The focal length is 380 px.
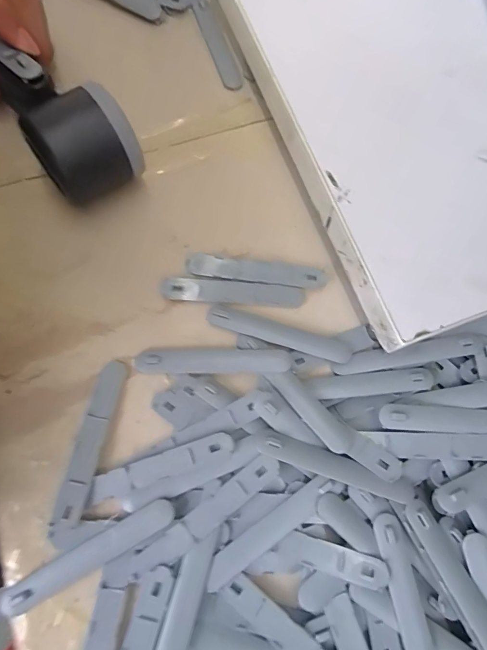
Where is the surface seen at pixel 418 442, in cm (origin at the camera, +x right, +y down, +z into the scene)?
(10.4, 7.0, 21.6)

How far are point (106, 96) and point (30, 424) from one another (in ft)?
0.646

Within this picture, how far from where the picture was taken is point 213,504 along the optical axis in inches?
8.20

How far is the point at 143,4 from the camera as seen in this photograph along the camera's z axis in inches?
12.63

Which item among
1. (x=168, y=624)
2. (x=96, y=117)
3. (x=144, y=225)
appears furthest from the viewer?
(x=144, y=225)

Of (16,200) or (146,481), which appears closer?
(146,481)

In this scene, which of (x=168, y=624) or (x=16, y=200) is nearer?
(x=168, y=624)

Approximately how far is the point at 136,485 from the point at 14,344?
0.378ft

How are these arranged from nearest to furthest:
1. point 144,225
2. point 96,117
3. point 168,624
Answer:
point 168,624 < point 96,117 < point 144,225

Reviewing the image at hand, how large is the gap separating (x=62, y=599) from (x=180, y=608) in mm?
62

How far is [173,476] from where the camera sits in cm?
21.1

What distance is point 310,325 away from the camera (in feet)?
0.835

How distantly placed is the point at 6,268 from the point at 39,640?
214 mm

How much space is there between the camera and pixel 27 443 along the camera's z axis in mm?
216

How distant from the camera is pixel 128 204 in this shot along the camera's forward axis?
0.889 feet

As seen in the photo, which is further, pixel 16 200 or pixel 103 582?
pixel 16 200

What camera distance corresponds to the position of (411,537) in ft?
0.655

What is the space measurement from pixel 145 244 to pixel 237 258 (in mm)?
63

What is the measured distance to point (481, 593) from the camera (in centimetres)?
18.8

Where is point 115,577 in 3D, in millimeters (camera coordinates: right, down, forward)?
(-68, 134, 198)

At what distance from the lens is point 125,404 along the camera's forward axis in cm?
22.7

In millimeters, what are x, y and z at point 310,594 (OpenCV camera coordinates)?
(36, 144, 194)

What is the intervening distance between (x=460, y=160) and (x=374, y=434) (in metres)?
0.251
